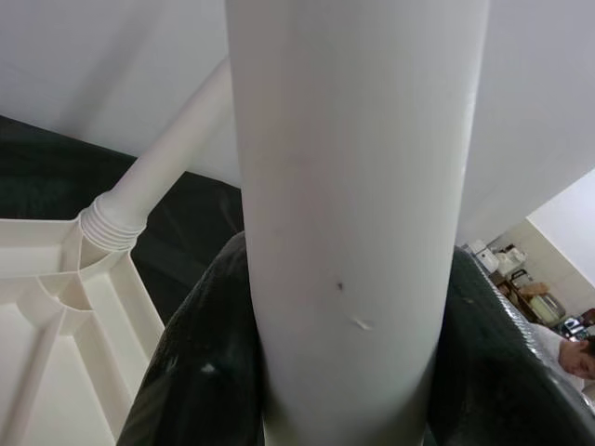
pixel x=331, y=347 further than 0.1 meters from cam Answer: no
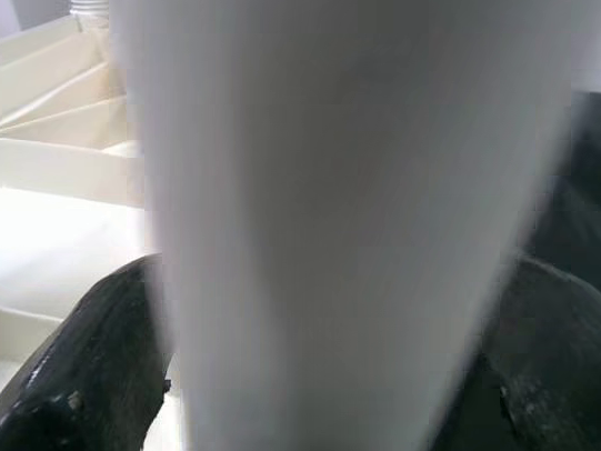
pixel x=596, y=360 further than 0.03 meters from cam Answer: yes
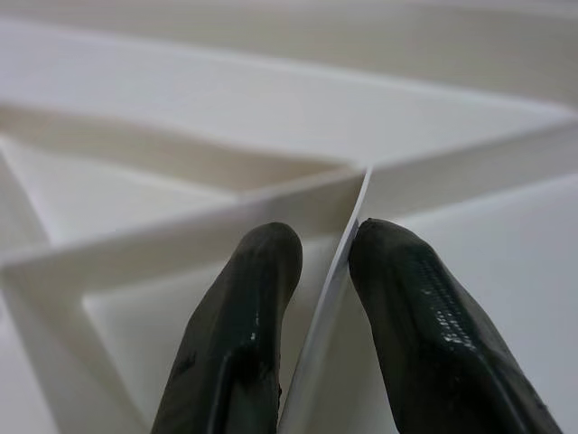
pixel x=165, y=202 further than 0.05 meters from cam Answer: yes
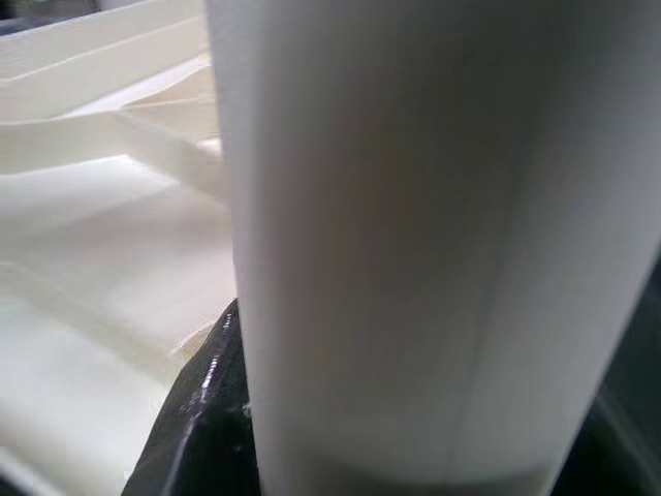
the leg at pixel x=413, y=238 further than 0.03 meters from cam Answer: yes
